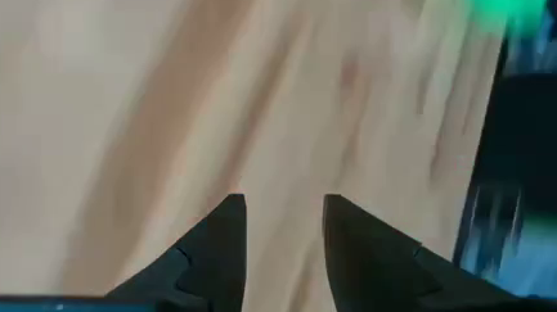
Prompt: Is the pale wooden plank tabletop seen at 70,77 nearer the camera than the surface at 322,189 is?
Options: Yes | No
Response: Yes

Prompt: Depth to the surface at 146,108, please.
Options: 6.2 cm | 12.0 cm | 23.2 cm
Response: 23.2 cm

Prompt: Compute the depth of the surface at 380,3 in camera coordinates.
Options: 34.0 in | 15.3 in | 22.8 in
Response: 15.3 in

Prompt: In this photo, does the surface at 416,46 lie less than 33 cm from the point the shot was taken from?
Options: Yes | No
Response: No

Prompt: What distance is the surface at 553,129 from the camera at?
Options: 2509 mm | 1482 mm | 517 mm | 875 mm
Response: 517 mm

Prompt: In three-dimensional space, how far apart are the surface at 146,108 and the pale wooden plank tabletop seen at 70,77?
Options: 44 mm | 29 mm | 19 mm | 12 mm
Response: 44 mm

